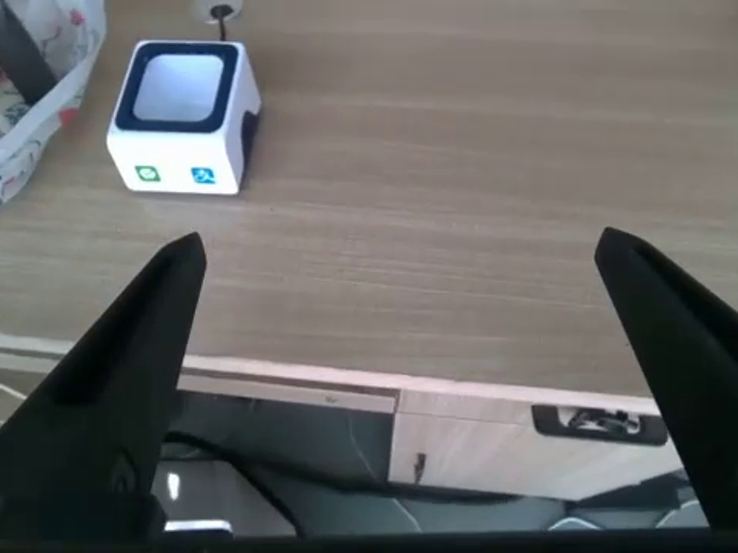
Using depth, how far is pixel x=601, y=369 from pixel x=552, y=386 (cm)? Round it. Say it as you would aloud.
four centimetres
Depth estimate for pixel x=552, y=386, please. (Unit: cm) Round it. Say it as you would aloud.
thirty-five centimetres
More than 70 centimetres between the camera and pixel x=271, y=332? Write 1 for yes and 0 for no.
0
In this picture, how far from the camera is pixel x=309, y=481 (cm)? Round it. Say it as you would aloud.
ninety-eight centimetres
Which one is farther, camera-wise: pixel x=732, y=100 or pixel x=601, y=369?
pixel x=732, y=100
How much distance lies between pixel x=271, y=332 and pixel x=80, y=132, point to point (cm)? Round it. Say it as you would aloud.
twenty-eight centimetres
